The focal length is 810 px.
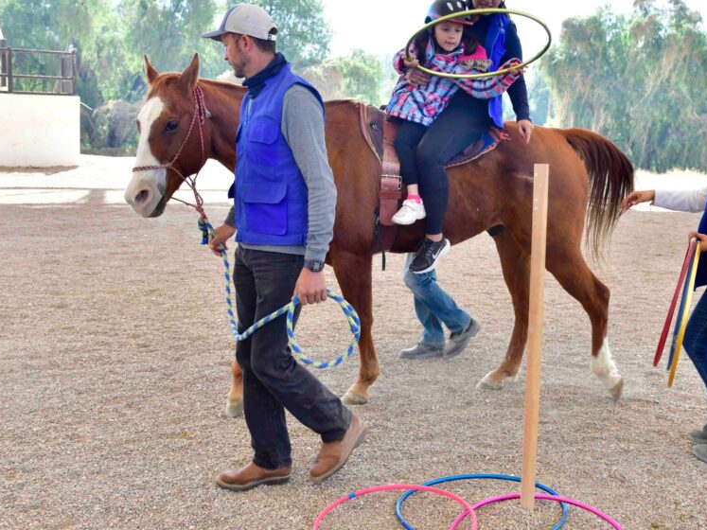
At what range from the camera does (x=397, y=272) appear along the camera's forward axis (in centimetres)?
812

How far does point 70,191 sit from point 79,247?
18.8ft

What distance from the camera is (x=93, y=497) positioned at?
3.00 m

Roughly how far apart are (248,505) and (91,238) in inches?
276

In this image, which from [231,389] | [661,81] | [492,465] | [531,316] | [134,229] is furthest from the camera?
[661,81]

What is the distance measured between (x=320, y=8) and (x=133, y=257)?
1590 inches

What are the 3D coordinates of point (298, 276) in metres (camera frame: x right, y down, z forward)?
(-0.20, 0.04, 2.90)

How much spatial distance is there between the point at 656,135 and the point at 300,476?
106 feet

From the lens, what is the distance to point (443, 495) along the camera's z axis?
3007 mm

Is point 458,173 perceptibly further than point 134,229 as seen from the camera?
No

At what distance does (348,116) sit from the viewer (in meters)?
4.07

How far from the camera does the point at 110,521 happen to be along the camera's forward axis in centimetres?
282

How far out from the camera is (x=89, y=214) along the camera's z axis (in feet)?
37.2

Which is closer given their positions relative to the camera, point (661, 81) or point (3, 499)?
point (3, 499)

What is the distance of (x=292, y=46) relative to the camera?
44429mm

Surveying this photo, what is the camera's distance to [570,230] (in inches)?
170

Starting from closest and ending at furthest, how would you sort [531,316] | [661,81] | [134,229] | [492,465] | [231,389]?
1. [531,316]
2. [492,465]
3. [231,389]
4. [134,229]
5. [661,81]

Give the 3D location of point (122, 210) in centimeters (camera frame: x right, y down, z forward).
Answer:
(-338, -80, 1194)

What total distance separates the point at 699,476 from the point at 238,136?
228 cm

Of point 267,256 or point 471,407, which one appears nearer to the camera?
point 267,256

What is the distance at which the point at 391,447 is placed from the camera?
3545mm

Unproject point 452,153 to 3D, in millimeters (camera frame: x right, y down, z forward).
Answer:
(504, -564, 4070)

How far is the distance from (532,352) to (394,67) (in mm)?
1961
